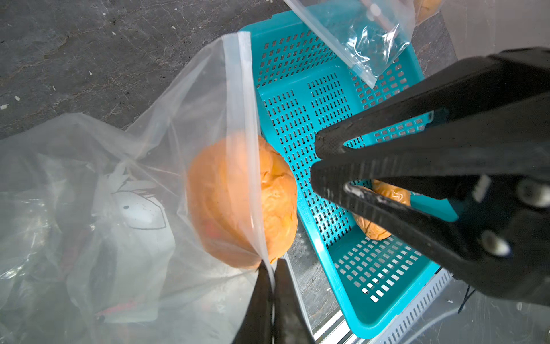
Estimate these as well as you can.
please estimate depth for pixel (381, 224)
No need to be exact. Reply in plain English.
That's 8 cm.
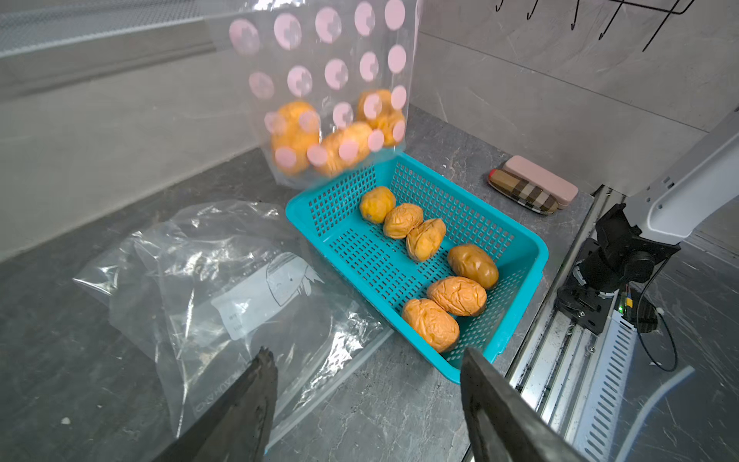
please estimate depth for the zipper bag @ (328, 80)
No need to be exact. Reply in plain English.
That's 30 cm.
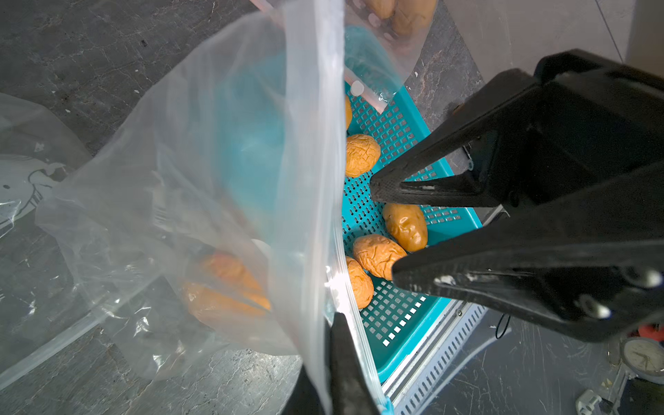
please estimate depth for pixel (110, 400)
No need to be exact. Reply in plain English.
That's 26 cm.
